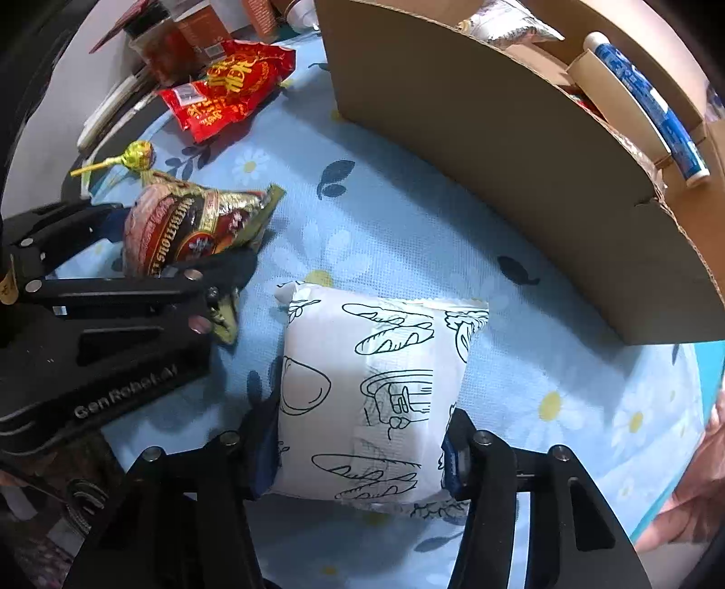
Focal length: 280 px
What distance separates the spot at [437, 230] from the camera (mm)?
127 mm

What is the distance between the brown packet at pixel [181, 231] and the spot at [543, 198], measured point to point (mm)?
151 mm

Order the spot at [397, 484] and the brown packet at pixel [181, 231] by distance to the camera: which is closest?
The spot at [397, 484]

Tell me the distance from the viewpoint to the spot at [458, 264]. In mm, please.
124 mm

